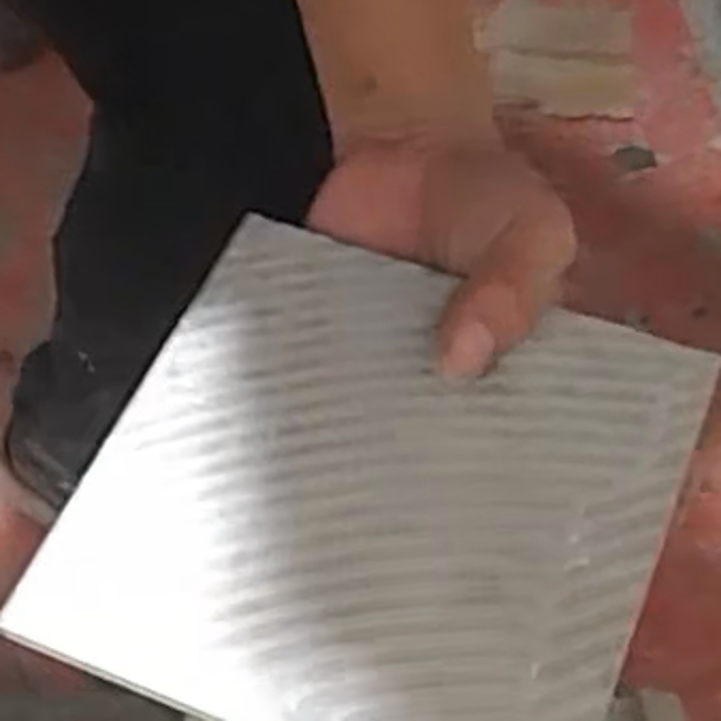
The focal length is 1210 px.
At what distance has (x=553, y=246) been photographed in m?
0.353

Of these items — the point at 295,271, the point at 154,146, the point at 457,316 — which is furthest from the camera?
the point at 154,146

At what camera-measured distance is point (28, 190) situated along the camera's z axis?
101.6 centimetres

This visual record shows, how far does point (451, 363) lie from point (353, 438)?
0.033 m

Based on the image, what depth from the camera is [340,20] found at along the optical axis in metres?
0.398

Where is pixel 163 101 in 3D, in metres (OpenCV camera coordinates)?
(-0.084, -0.109, 0.524)

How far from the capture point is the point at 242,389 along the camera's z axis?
0.339 metres

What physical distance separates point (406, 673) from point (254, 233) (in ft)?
0.487

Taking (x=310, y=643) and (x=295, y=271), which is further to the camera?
(x=295, y=271)

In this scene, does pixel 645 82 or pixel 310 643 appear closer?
pixel 310 643

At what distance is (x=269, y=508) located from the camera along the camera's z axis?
317 mm

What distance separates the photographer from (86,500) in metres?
0.322

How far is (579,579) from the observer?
301 millimetres

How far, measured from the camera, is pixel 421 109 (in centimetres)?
38.9

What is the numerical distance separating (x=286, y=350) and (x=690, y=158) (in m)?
0.935

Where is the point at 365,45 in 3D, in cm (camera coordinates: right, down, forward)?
(0.2, -9.9, 39.5)

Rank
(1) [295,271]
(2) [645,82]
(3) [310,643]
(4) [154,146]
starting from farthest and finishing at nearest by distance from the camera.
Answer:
(2) [645,82] > (4) [154,146] > (1) [295,271] > (3) [310,643]

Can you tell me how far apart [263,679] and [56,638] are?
0.179 feet

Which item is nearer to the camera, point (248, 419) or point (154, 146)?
point (248, 419)

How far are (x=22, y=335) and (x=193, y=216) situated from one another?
44.5 cm

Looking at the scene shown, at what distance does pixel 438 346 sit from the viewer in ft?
1.104

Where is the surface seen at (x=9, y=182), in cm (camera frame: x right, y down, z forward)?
(-29.5, -14.9, 102.9)

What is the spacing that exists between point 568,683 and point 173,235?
0.309 m
